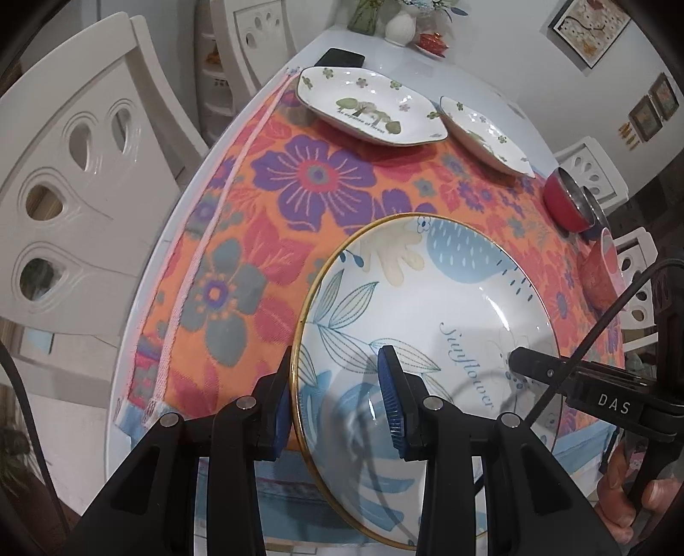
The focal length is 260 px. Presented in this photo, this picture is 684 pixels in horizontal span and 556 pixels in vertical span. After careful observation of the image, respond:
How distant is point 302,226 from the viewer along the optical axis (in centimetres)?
19.4

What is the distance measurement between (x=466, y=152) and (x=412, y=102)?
0.105 meters

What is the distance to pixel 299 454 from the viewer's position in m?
0.133

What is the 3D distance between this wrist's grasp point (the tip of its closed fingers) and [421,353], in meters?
0.048

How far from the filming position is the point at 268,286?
0.557 feet

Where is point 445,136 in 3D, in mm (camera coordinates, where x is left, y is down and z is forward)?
(-123, -173, 252)

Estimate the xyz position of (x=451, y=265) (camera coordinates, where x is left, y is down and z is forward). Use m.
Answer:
(-0.076, -0.013, 0.166)

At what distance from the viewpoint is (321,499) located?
125 millimetres

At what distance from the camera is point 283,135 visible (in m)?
0.230

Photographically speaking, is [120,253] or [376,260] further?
[120,253]

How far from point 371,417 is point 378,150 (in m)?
0.255

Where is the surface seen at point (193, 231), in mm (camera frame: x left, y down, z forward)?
(108, -40, 171)

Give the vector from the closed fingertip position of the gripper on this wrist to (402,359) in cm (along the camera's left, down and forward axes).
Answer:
(-3.4, 0.5, 0.5)

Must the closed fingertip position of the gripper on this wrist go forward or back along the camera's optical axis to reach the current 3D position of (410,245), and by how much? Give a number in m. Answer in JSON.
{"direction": "forward", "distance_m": 0.022}

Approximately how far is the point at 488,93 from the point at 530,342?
882mm

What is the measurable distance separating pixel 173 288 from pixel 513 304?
246 mm

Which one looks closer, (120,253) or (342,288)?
(342,288)

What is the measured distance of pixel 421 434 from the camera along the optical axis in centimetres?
6.7

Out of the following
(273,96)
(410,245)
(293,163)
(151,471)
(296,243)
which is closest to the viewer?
(151,471)

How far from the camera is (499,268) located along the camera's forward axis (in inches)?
6.68

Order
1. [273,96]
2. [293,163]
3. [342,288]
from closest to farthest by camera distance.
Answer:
[342,288] < [293,163] < [273,96]

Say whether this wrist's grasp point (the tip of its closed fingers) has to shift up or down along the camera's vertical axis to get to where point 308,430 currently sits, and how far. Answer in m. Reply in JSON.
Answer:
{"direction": "down", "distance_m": 0.020}

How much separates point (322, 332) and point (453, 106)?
0.446 meters

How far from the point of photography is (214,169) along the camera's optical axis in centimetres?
20.0

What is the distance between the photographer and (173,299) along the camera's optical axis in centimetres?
15.0

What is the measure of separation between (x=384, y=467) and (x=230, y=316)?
124mm

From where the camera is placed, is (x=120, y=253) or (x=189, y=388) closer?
(x=189, y=388)
